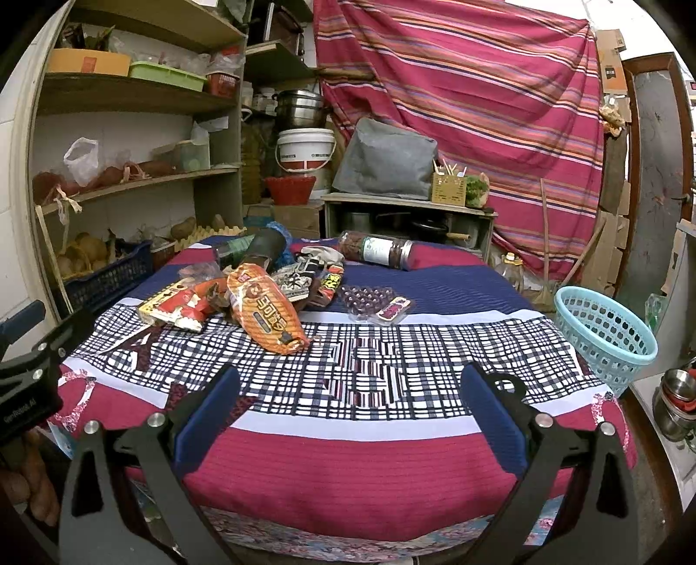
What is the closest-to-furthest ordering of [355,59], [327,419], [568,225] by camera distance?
[327,419], [355,59], [568,225]

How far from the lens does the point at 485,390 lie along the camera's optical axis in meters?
0.085

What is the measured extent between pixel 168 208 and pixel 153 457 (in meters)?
1.157

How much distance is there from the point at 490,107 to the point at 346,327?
1.509 meters

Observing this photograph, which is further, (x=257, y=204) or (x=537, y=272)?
(x=537, y=272)

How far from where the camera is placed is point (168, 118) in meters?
0.739

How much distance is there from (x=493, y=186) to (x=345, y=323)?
142.0cm

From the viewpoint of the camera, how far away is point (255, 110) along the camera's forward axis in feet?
3.577

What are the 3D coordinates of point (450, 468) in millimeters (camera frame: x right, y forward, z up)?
(74, 151, -133)

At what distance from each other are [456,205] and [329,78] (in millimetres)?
1040

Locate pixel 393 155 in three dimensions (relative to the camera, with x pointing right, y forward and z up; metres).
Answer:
(0.196, 1.071, 0.575)

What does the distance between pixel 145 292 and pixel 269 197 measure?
3.482ft

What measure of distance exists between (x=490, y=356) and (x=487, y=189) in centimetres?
120.7

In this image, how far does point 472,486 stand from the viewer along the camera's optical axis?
13.4 cm

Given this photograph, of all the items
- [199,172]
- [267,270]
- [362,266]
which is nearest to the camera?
[267,270]

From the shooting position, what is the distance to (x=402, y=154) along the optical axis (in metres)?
1.060

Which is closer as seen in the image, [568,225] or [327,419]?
[327,419]

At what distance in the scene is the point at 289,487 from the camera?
0.141 m

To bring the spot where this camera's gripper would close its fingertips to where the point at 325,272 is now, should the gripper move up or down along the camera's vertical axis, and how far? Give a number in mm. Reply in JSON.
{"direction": "up", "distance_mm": 57}

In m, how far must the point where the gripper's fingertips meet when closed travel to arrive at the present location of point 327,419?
0.104

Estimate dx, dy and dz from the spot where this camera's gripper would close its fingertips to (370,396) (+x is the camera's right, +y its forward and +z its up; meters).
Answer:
(0.018, 0.098, -0.063)

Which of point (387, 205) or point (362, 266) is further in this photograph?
point (387, 205)

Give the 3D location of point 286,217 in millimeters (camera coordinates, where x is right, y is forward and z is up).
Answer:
(-254, 1049, 277)

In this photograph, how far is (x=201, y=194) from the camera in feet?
3.407

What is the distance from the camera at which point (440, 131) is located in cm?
122.0

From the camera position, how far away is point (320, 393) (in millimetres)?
228

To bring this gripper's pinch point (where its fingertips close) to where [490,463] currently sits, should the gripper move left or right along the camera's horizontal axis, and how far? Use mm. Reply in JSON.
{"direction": "right", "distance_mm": 106}
